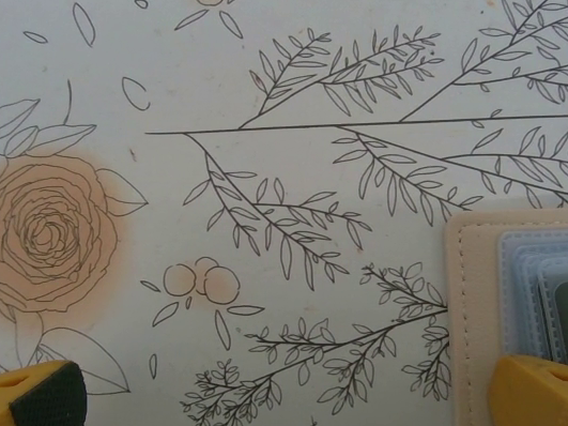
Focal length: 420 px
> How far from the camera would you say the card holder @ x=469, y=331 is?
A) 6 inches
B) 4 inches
B)
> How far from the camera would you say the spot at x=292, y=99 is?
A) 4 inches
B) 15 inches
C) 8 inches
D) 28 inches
A)
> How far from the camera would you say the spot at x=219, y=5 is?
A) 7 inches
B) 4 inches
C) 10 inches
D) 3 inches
B)
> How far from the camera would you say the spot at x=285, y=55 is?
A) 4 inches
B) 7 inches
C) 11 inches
A)
